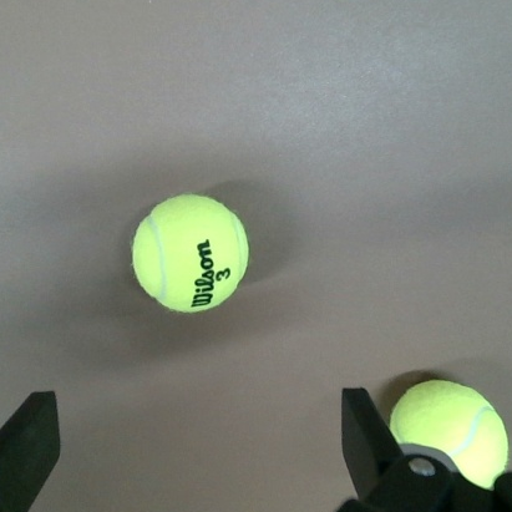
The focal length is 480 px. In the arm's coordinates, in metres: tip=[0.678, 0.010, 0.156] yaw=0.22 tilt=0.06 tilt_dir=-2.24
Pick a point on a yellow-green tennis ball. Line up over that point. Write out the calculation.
Yellow-green tennis ball: pixel (444, 415)
Going straight down, the gripper lands at: (219, 299)
Offset right in the picture ~ 0.132 m
Offset up in the picture ~ -0.075 m
Picture right, in the arm's axes = (cos(yaw), sin(yaw)) = (cos(0.22), sin(0.22)) = (0.976, 0.218)
Picture up, in the arm's axes = (-sin(yaw), cos(yaw)) = (-0.218, 0.976)
Move = offset right * picture right + offset up * picture up = 0.132 * (0.976, 0.218) + (-0.075) * (-0.218, 0.976) = (0.145, -0.044) m
Goal = tip + move = (0.678, 0.010) + (0.145, -0.044) = (0.823, -0.034) m
Length of the move = sqrt(0.145**2 + (-0.044)**2) = 0.152 m
Already lined up (within 0.02 m)? 0.152 >= 0.02, so no
